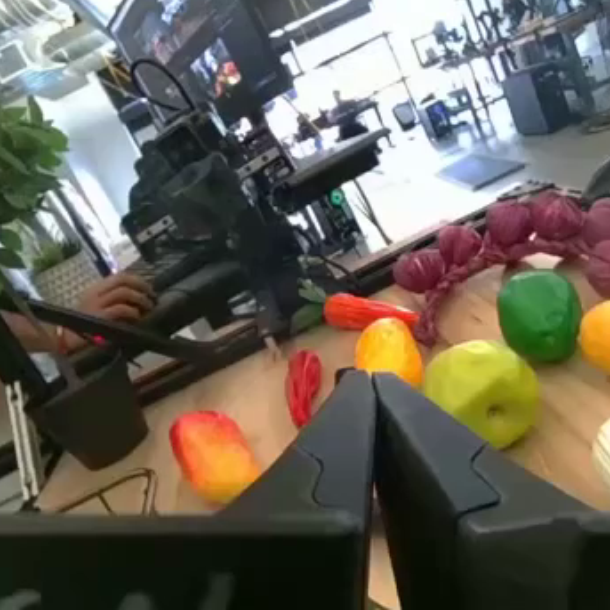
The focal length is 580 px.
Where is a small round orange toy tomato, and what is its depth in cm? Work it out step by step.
Position in the image: (386, 344)
Opposite edges: (360, 338), (420, 357)
Size in pixels = sqrt((420 - 360)**2 + (357 - 338)**2) = 63 px
Actual size ~ 5.7 cm
Depth = focal length * actual size / size in pixels = 580 * 5.7 / 63 = 52.5 cm
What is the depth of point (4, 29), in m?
4.047
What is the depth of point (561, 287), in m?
0.440
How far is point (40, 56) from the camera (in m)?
4.174
